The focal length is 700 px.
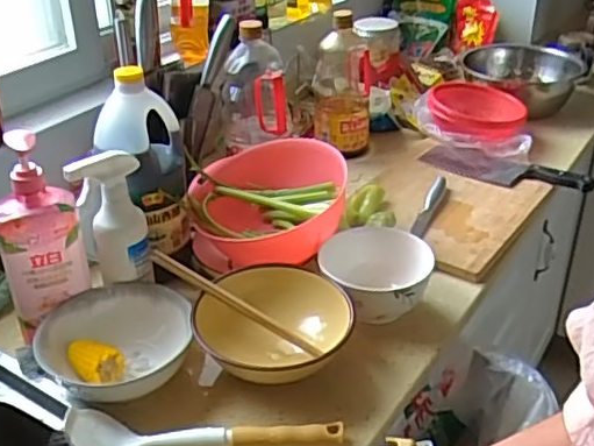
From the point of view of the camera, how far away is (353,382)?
0.787 m

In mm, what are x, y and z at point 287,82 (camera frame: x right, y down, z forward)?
(-18, -266, 1311)

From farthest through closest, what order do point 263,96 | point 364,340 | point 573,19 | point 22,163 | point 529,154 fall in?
point 573,19
point 529,154
point 263,96
point 364,340
point 22,163

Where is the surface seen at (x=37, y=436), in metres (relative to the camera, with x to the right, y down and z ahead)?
(-0.294, 0.241, 0.787)

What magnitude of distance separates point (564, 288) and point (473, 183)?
2.759 feet

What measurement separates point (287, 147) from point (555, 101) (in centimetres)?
64.9

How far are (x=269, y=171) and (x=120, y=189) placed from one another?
249 mm

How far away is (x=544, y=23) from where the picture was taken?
7.126 ft

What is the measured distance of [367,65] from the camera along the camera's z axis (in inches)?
49.00

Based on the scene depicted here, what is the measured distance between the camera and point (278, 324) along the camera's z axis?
788mm

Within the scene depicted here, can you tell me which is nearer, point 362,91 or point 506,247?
point 506,247

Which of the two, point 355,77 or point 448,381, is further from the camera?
point 355,77

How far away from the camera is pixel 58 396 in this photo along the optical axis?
0.754 m

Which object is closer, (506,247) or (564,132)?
(506,247)

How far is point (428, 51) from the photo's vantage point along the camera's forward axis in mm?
1539

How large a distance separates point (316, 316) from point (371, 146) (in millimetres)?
544

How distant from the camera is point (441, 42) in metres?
1.563

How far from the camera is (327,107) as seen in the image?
3.925 feet

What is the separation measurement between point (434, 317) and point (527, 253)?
1.613 feet

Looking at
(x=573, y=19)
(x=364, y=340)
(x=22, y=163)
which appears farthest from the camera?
(x=573, y=19)

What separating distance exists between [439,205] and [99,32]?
578 mm

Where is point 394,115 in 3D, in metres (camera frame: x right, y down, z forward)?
(0.181, -0.199, 1.301)

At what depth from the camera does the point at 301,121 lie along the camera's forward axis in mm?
1335
